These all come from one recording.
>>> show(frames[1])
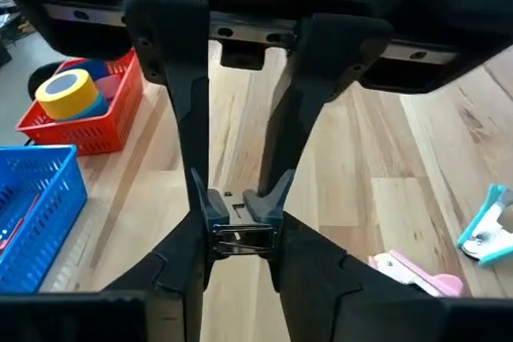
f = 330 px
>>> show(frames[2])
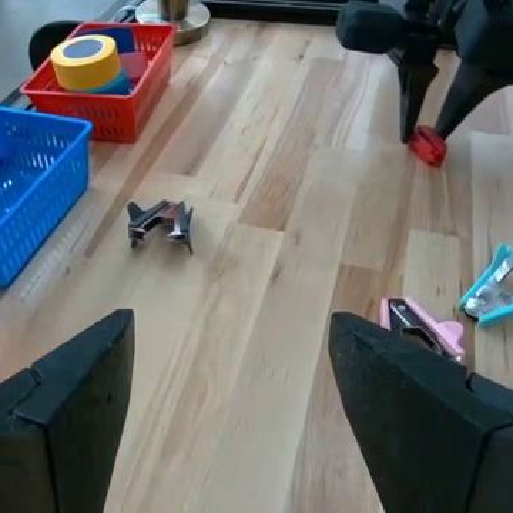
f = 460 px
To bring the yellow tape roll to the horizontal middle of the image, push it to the right.
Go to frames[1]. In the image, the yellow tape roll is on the left.
